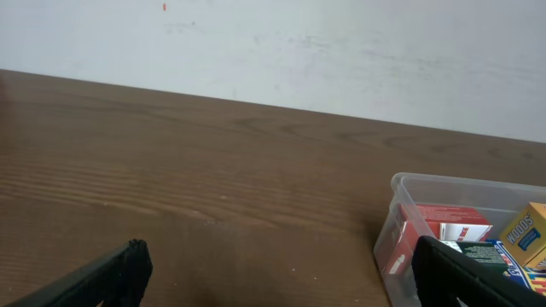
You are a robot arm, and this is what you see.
Along the camera's viewing axis, the spot at (351, 89) is 592 millimeters out.
In camera coordinates, the spot at (48, 141) has a depth of 389 millimeters.
Relative to the camera, the spot at (198, 70) sits at a depth of 568 millimeters.
